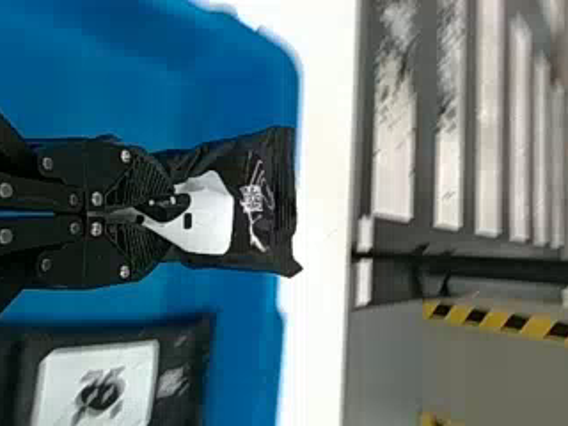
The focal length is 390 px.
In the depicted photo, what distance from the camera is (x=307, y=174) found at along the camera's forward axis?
0.415 meters

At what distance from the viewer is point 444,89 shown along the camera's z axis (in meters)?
2.516

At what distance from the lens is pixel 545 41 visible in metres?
4.606

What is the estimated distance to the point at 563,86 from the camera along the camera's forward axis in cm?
515.2

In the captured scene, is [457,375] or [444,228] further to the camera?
[444,228]

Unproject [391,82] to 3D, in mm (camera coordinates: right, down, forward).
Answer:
(574, -698, 2037)

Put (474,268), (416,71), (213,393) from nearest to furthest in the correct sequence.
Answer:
(213,393) → (474,268) → (416,71)

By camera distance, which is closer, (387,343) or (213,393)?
(213,393)

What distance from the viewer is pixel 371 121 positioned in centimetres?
189.0

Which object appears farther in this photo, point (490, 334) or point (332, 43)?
point (490, 334)

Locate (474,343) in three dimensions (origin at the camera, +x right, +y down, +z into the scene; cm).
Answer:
(99.8, 68.3, 198.3)

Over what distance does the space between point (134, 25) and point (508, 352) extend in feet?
7.165

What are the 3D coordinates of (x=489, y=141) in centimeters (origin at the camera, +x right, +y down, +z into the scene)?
(168.6, -59.3, 311.2)

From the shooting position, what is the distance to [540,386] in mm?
1768

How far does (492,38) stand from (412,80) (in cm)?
167.1

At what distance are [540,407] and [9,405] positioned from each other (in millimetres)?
2206

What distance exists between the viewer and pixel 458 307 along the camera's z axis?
208.1 centimetres

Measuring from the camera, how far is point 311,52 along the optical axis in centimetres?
42.3

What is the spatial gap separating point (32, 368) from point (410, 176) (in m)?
2.143

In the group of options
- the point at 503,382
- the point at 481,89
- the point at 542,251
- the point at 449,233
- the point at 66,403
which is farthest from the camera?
the point at 542,251

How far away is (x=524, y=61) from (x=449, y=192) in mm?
2473

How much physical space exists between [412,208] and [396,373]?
2.923 ft

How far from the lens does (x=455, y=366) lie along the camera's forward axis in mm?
2037
